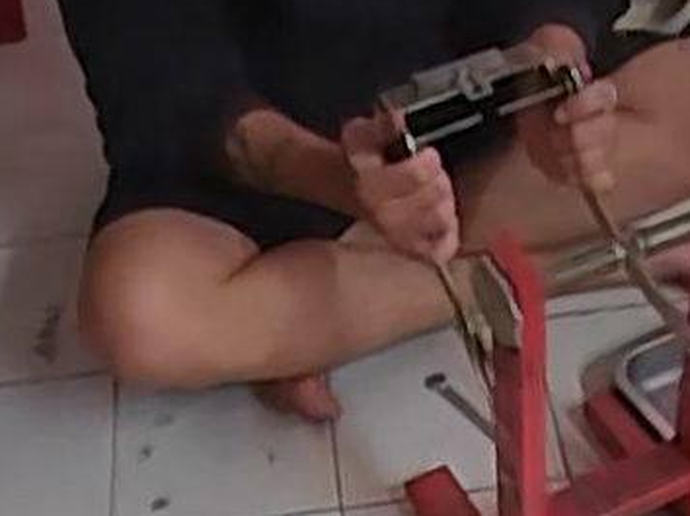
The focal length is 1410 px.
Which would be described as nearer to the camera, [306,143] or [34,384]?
[306,143]

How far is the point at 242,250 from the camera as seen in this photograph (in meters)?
1.271

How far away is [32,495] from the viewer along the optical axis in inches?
53.10

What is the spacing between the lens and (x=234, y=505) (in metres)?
1.310

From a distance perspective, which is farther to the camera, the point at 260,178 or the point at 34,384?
the point at 34,384

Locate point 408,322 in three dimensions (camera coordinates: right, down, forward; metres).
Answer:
(0.059, 0.060, 1.310)

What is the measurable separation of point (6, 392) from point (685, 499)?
28.22 inches

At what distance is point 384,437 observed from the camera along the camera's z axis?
1.442 m

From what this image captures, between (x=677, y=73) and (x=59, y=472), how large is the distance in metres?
0.697

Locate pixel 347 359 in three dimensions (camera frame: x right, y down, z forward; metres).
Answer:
(0.003, 0.097, 1.352)

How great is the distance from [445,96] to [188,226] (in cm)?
28.0

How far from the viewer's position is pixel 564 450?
4.384 feet

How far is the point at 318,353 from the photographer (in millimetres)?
1301

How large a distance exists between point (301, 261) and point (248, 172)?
100mm

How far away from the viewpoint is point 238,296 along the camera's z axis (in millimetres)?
1237

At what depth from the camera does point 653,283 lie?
148.7 centimetres

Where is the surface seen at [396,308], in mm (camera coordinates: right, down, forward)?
(48, 47, 1313)

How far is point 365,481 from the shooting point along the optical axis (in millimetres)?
1475

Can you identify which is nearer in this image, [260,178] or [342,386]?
[260,178]

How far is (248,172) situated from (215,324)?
140mm

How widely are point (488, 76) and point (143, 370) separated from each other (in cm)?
39.5
